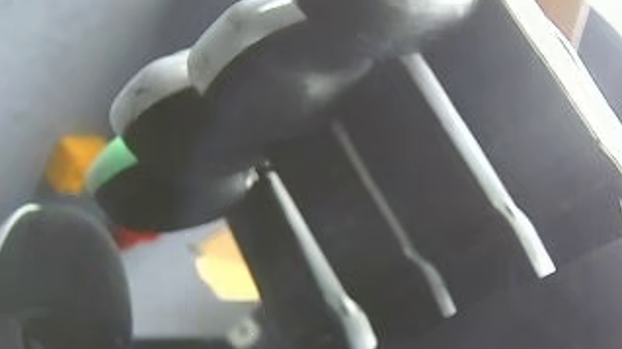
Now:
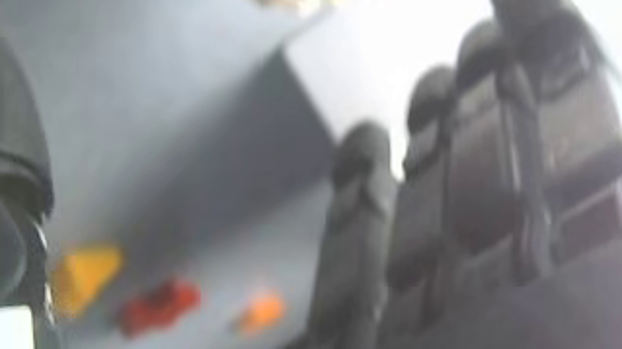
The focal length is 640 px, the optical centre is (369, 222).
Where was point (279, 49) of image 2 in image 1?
out of view
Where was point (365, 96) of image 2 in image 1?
out of view
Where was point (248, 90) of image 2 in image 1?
out of view
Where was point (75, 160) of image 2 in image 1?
[62, 25]
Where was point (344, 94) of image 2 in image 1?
out of view
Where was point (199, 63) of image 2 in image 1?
out of view
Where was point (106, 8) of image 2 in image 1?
out of view
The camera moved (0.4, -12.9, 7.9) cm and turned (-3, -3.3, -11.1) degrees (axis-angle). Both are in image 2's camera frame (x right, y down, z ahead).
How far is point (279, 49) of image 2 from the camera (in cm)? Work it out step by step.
In image 1: out of view, so can't triangulate
Depth ≈ 28.1 cm
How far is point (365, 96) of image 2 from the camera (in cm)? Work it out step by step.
In image 1: out of view, so can't triangulate
Depth ≈ 26.3 cm
